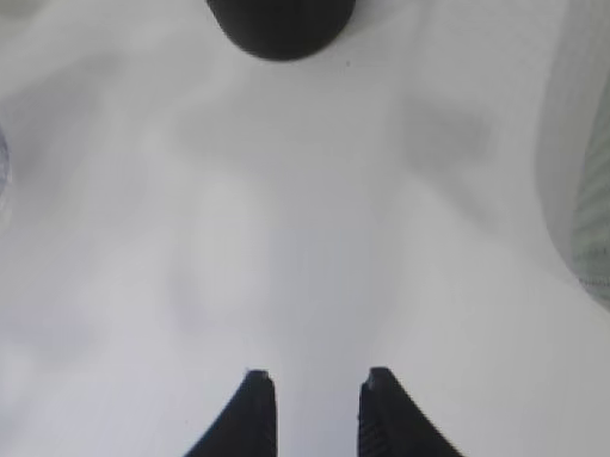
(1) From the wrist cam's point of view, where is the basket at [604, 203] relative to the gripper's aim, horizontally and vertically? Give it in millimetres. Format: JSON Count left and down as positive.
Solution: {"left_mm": -113, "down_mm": -1}
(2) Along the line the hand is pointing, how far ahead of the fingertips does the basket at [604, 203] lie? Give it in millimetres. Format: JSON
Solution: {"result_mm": 112}
